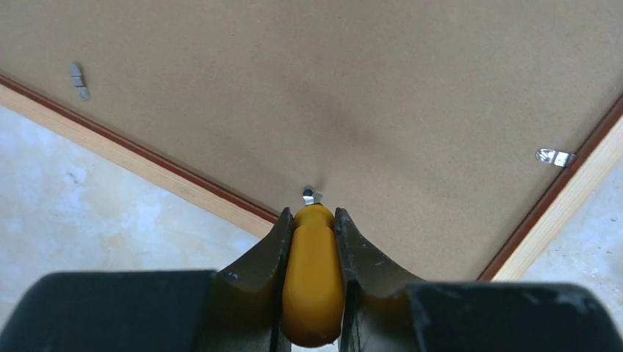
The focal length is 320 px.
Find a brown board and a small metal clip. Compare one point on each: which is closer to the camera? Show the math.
Brown board: pixel (392, 103), depth: about 18.6 cm
Small metal clip: pixel (74, 69), depth: about 21.2 cm
Comparison: 18.6 < 21.2
Closer: brown board
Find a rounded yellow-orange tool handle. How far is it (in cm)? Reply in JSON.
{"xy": [312, 297], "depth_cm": 8.2}
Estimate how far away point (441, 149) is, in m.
0.19
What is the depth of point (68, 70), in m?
0.21
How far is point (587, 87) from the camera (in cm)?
17.0
